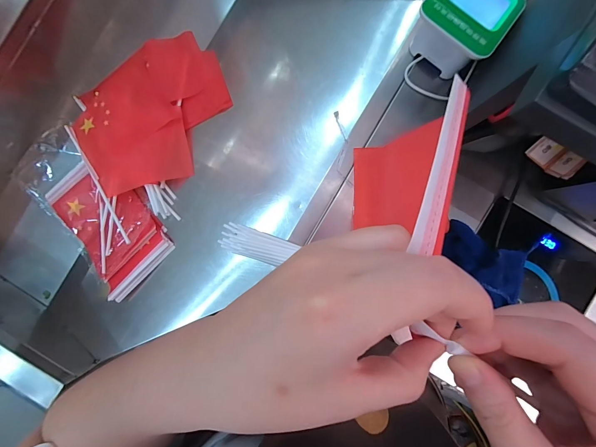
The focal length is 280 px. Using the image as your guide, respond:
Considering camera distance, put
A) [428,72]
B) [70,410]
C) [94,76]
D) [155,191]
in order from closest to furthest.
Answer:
1. [70,410]
2. [428,72]
3. [155,191]
4. [94,76]

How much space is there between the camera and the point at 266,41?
0.510 m

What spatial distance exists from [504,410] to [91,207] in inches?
25.85

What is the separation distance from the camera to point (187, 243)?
1.601 feet

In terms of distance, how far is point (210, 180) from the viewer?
49.2 cm

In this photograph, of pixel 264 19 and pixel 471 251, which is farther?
pixel 264 19

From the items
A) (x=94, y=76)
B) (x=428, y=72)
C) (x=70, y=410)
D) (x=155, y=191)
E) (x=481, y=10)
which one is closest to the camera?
(x=70, y=410)

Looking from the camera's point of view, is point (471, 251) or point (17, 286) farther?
point (17, 286)

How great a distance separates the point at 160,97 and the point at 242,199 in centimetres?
24.8

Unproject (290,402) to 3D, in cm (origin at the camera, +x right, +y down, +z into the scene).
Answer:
(-0.3, 6.5, 10.2)

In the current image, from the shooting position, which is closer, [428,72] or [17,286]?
[428,72]

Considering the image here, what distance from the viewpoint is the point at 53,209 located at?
1.820 ft

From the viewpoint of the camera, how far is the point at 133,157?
0.500 metres

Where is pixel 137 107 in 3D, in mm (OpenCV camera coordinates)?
(-290, -210, 511)

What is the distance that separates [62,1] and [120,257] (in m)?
0.452

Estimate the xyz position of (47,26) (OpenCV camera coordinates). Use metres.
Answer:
(-0.423, -0.334, 0.477)

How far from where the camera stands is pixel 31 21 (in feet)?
1.492

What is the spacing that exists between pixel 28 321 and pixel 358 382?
669 mm

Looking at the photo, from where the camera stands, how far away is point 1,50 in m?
0.439

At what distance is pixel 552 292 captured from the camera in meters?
0.426

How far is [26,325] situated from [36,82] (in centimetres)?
43.9

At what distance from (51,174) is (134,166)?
0.221 metres

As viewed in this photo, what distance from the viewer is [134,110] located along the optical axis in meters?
0.510
